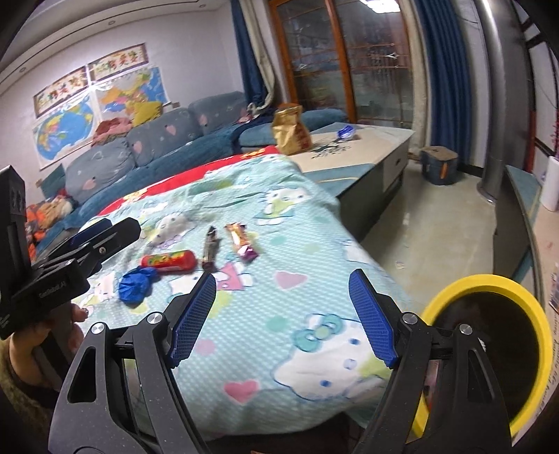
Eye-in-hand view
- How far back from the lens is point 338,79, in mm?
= 2014
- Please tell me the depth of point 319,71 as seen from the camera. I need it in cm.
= 210.2
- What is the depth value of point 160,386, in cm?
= 4.2
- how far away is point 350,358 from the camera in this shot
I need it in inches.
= 5.8
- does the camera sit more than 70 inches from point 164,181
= Nope.
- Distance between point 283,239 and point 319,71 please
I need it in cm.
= 262.7
